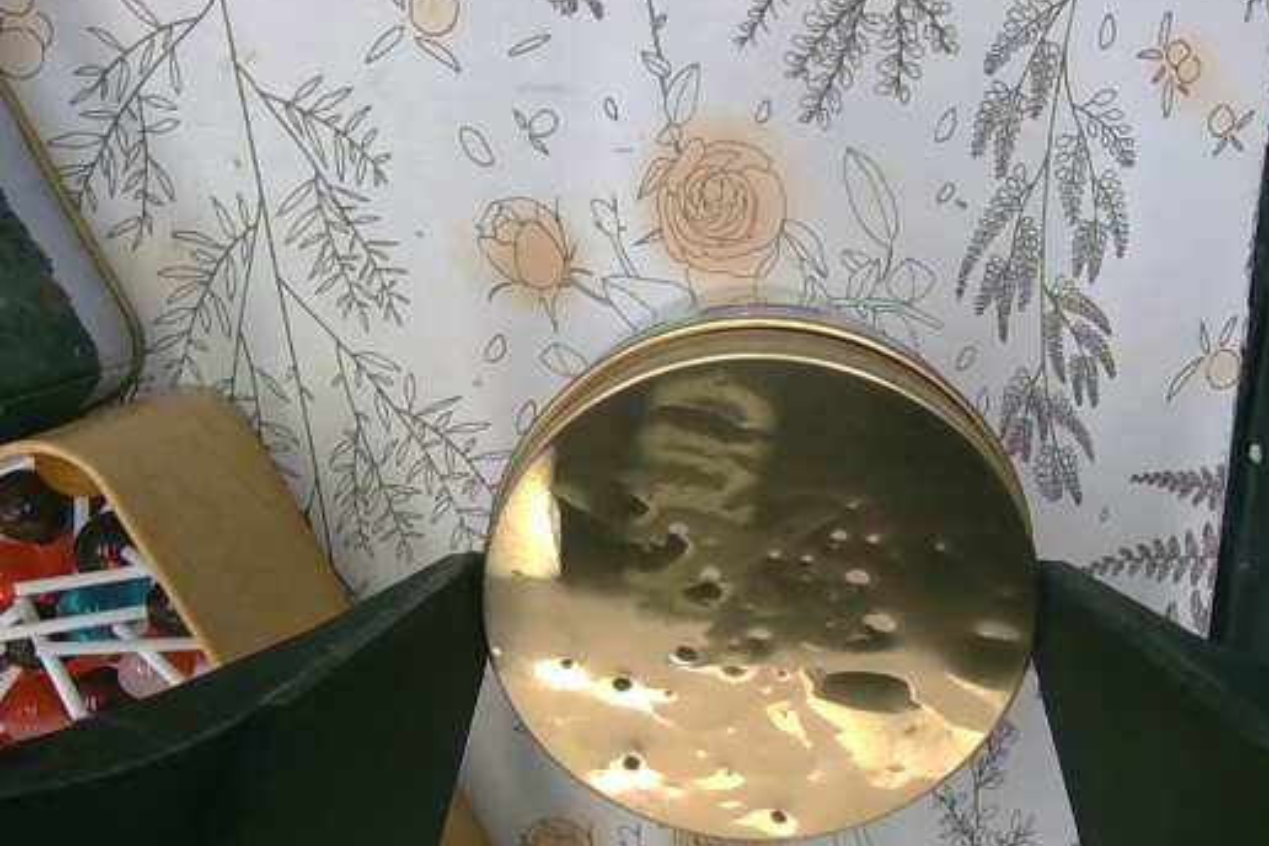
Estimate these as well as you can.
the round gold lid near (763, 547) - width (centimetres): 8
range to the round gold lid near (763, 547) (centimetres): 14
